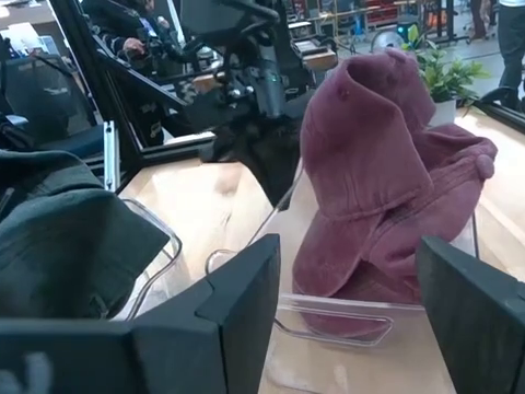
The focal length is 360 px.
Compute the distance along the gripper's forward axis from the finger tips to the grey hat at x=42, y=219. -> Still 10 cm.
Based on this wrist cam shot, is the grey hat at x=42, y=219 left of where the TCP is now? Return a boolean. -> true
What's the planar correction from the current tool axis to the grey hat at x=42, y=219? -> Shift 18 cm to the left and 3 cm down.
